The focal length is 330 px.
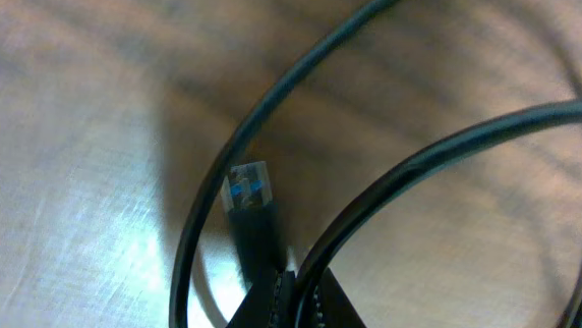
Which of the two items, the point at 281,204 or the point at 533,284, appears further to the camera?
the point at 533,284

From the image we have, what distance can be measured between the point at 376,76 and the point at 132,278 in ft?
0.319

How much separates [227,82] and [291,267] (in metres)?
0.061

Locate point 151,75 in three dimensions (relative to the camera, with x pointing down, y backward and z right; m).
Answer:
(-0.024, -0.092, -0.038)

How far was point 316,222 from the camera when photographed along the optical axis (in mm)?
106

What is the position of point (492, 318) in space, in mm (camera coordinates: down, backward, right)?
(60, -124, 78)

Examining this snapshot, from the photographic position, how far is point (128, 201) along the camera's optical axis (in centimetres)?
9.8

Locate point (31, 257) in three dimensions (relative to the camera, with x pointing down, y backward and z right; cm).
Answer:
(2.7, -9.7, -7.7)

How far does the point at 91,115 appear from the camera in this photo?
0.301 ft

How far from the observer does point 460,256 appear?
11.6cm

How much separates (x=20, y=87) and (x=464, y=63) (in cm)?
12.7

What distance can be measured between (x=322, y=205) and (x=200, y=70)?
5.4 cm

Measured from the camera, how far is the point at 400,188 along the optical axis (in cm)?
10.5

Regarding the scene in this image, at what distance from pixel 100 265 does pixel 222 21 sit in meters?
0.081

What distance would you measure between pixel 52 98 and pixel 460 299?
0.148 meters

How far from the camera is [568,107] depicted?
0.109m

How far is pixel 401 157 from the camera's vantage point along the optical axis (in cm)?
10.6

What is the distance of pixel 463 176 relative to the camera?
110 millimetres

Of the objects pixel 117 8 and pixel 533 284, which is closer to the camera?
pixel 117 8

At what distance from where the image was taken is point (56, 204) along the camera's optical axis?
0.095m

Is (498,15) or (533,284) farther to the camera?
(533,284)
